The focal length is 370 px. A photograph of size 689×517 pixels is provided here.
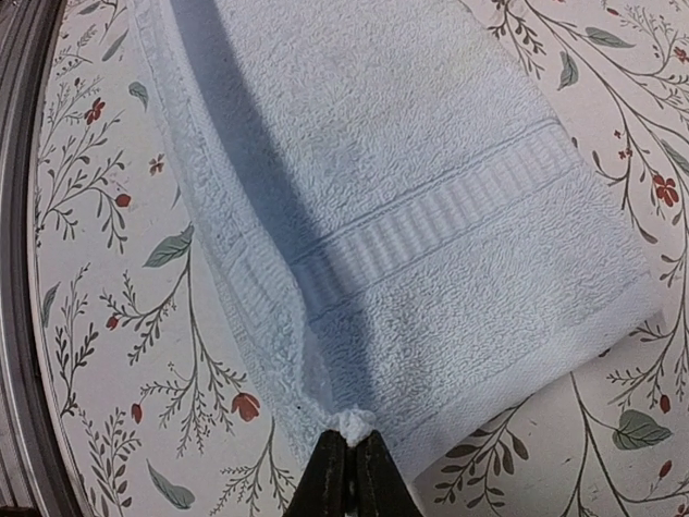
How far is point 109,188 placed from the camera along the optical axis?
0.549ft

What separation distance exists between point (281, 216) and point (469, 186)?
72 mm

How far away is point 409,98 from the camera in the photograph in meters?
0.142

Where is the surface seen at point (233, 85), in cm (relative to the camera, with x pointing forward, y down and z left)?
(15.7, -8.2, 5.3)

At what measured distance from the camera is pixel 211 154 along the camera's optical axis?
0.152 meters

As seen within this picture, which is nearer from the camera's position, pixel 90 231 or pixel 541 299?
pixel 541 299

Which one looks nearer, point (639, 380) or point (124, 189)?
point (639, 380)

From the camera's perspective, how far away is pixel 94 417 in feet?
0.470

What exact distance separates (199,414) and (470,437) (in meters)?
0.107

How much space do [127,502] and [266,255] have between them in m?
0.142

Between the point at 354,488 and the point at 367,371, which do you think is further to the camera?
the point at 367,371

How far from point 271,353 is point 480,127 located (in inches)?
4.60

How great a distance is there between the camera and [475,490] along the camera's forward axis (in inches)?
4.49

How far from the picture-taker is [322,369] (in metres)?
0.128

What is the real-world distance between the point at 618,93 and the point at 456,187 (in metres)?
0.109

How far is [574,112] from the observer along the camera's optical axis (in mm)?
137

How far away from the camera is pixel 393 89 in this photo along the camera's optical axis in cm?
14.4

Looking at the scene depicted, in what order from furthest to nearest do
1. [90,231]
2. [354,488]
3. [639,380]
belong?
[90,231] → [639,380] → [354,488]

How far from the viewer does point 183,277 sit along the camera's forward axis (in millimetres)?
149

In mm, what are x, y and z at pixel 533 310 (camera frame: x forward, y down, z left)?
(118, 18, -66)

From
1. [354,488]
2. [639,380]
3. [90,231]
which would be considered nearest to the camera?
[354,488]

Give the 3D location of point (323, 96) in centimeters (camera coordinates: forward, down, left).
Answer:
(14.8, -6.9, 0.9)

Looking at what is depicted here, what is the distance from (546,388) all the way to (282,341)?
3.90 inches
